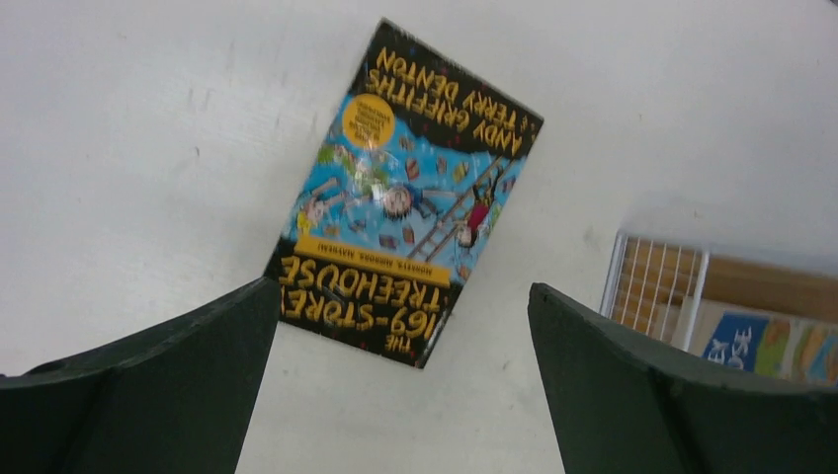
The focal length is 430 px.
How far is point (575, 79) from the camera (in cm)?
31.4
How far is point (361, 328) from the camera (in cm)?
28.9
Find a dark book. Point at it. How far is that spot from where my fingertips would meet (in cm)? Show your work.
Where the fingertips would meet: at (401, 291), depth ≈ 14.9 cm
Dark book: at (423, 153), depth ≈ 28.0 cm
Forward = object depth - fingertip depth = 28.0 - 14.9 = 13.1 cm
Right of the fingertips ≈ 1.0 cm
Down from the fingertips ≈ -7.5 cm
Total distance = sqrt(forward^2 + right^2 + down^2) = sqrt(13.1^2 + 1.0^2 + (-7.5)^2) = 15.1 cm
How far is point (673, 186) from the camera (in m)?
0.347
